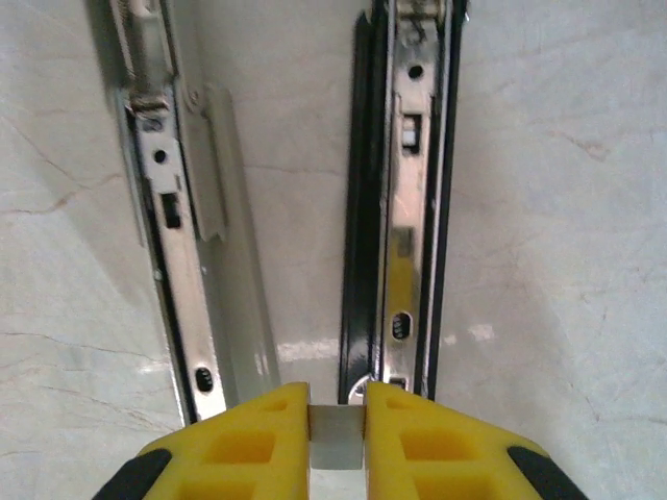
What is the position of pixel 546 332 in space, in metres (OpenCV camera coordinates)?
(0.080, 0.030, 0.150)

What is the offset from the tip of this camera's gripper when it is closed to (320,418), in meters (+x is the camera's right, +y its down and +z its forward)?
(-0.003, 0.001, -0.004)

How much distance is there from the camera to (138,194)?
117 mm

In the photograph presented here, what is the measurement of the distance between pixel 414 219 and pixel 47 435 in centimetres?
18.2

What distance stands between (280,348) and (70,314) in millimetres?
85

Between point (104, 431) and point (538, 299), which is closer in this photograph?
point (538, 299)

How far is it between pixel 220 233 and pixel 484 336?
0.335 feet

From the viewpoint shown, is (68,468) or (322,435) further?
(68,468)

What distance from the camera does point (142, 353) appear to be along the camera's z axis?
0.535ft

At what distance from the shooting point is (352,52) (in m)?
0.130

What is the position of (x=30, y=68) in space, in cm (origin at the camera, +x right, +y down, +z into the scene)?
(-10.1, -6.2, 13.7)

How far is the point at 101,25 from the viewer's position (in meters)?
0.107

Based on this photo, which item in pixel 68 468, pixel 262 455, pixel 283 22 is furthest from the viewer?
pixel 68 468

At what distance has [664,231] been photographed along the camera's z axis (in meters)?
0.138

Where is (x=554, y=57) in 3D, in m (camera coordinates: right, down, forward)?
(0.071, -0.060, 0.126)

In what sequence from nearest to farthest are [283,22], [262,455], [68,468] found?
[262,455]
[283,22]
[68,468]

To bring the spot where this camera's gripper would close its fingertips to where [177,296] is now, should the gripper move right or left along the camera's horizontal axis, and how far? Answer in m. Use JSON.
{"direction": "left", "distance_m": 0.048}

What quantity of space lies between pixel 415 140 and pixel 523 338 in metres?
0.089

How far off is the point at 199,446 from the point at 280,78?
11.1cm

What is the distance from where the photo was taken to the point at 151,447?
0.064m

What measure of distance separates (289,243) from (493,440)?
98 millimetres

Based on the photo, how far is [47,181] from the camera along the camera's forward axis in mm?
147

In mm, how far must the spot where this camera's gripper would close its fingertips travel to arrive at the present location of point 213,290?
58

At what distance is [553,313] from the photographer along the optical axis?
14.8 centimetres

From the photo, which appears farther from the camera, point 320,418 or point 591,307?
point 591,307

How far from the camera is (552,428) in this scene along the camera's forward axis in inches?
6.28

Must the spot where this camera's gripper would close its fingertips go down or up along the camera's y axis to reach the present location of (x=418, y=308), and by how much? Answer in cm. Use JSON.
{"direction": "up", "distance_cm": 1.8}
